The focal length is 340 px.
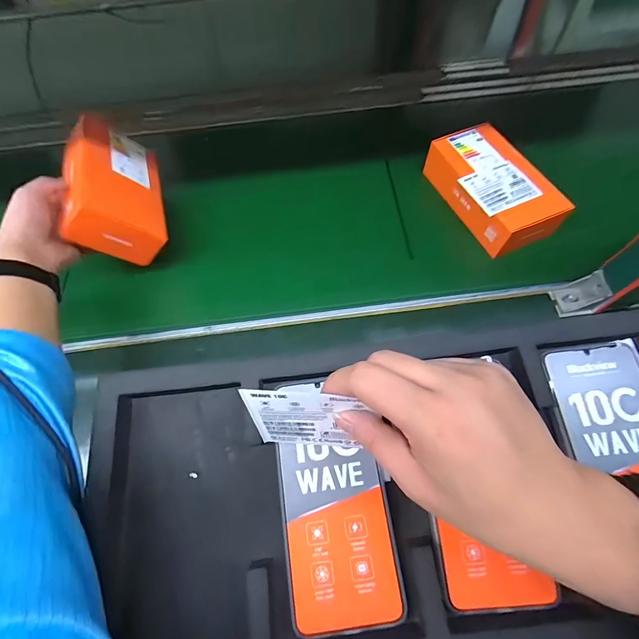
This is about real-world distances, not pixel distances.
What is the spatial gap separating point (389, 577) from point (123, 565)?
7.70 inches

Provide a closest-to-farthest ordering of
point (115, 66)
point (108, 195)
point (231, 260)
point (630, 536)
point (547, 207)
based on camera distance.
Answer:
point (630, 536), point (108, 195), point (547, 207), point (231, 260), point (115, 66)

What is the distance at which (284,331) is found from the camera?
1.438 ft

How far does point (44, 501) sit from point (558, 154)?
1.544m

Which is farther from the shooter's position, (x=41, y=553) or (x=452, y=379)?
(x=41, y=553)

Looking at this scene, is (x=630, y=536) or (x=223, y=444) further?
(x=223, y=444)

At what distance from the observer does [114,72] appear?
3.379ft

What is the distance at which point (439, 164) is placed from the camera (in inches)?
20.06

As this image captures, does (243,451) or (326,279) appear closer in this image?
(243,451)

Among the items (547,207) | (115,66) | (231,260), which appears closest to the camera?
(547,207)

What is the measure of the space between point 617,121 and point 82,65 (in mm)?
1535

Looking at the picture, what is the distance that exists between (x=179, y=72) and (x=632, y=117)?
1.302m

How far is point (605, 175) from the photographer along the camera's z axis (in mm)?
1015

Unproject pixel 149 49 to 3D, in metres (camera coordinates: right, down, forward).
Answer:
(-0.510, -0.811, 1.024)

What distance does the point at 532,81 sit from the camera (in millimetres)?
659

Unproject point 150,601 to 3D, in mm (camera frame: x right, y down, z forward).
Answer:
(-121, 201, 244)

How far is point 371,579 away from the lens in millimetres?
239

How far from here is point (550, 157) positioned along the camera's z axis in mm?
1207

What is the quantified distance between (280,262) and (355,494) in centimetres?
41.6

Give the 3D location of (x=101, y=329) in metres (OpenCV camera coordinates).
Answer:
(-0.319, 0.015, 0.498)

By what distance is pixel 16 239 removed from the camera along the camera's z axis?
0.343 meters

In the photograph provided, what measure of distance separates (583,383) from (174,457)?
0.341 metres

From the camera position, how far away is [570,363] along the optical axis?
28.3 centimetres
